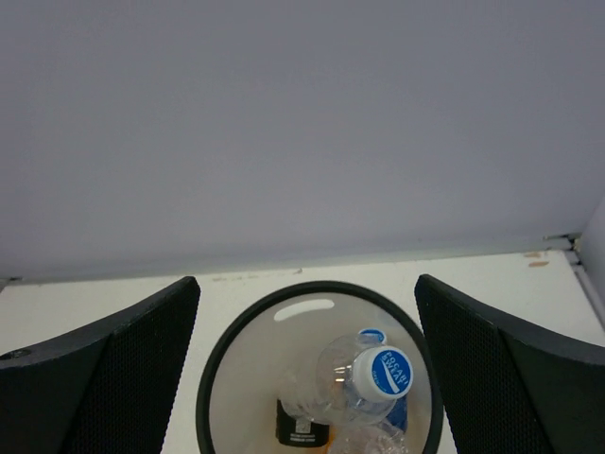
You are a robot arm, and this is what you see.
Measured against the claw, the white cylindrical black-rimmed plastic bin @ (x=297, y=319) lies left.
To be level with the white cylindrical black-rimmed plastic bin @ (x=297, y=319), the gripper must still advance 0.088 meters.
